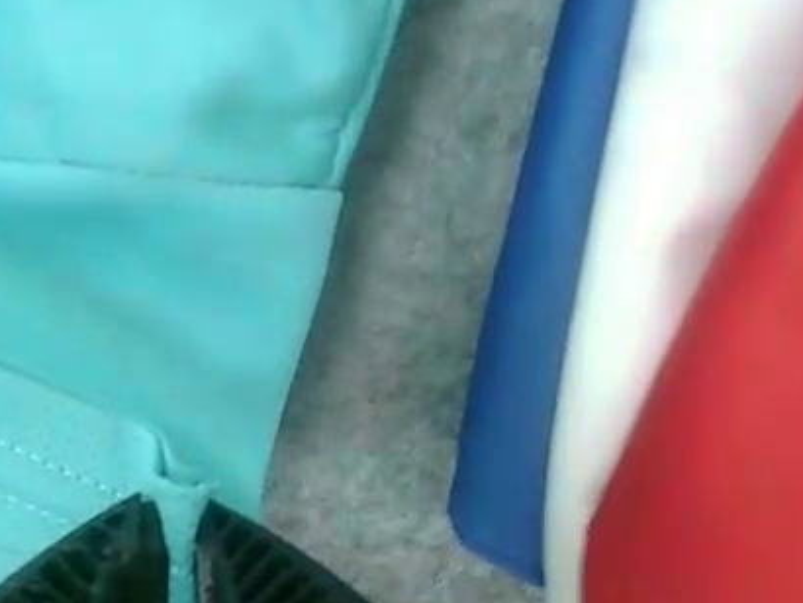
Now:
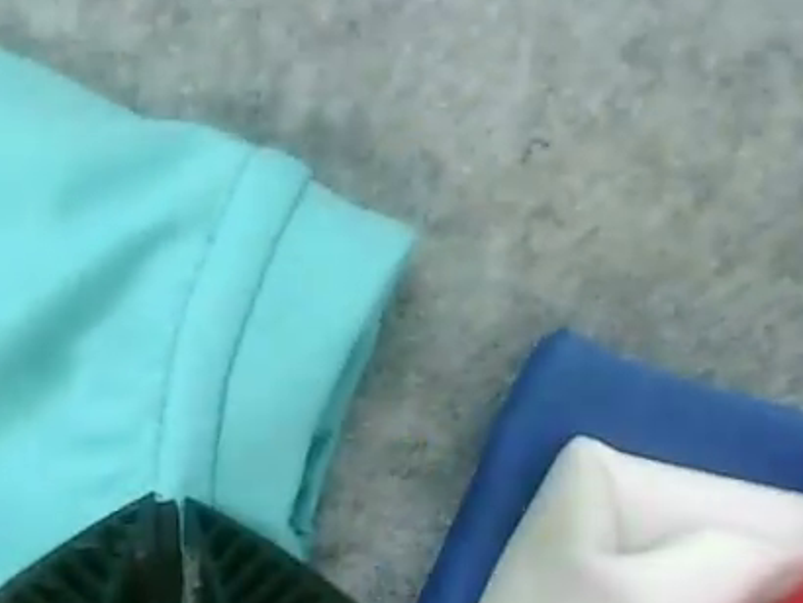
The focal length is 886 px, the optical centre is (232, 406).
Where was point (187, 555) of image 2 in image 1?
moved
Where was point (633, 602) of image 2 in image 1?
out of view
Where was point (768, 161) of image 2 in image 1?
out of view
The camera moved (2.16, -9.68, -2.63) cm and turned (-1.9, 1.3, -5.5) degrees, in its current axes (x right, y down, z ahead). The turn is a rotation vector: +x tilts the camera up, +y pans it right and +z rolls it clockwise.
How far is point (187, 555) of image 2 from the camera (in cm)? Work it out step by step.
Match in image 1: it moved, so can't triangulate
Depth ≈ 12.5 cm
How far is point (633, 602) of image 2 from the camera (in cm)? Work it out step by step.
Match in image 1: out of view, so can't triangulate
Depth ≈ 12.0 cm
